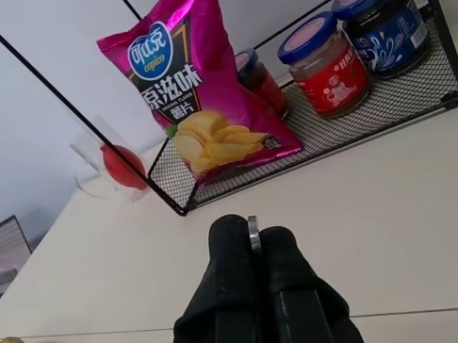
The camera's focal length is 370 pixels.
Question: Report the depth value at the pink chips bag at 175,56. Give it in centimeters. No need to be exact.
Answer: About 34 cm.

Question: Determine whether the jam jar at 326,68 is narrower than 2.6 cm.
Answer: No.

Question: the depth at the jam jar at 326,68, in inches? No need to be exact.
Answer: About 13 in.

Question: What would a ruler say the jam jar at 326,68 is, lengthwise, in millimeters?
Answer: About 96 mm.

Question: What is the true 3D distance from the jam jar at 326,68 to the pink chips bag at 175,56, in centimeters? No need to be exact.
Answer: About 14 cm.

